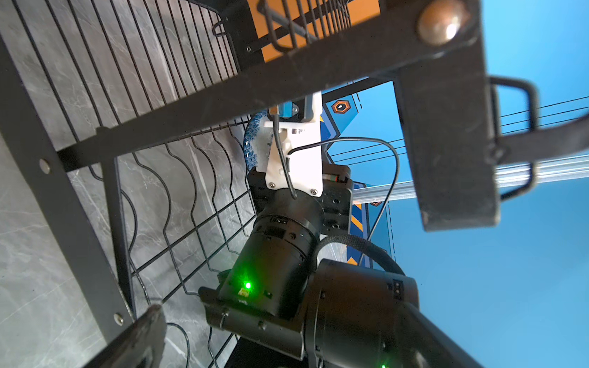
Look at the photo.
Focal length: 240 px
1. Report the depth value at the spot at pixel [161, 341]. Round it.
Approx. 9 cm
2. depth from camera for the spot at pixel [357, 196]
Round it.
Approx. 97 cm
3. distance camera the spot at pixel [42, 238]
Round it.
Approx. 16 cm
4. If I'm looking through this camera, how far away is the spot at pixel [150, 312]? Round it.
Approx. 8 cm
